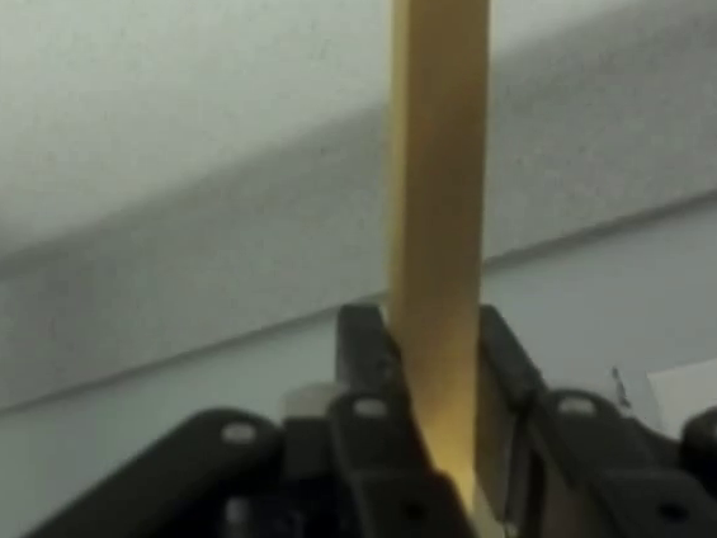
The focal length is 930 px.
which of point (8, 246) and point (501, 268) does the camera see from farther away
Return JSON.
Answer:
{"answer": "point (8, 246)"}
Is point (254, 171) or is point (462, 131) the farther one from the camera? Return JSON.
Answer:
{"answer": "point (254, 171)"}
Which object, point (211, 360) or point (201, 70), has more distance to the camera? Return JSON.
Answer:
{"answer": "point (211, 360)"}
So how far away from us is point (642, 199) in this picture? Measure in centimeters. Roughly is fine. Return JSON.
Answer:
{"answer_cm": 52}
